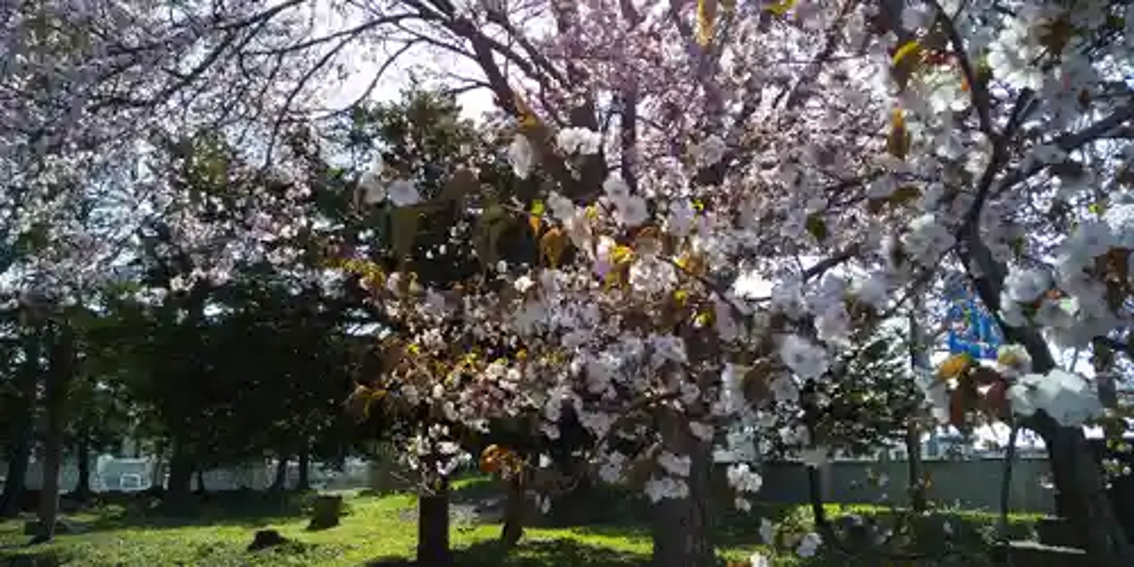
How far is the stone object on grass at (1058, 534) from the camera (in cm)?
727.7
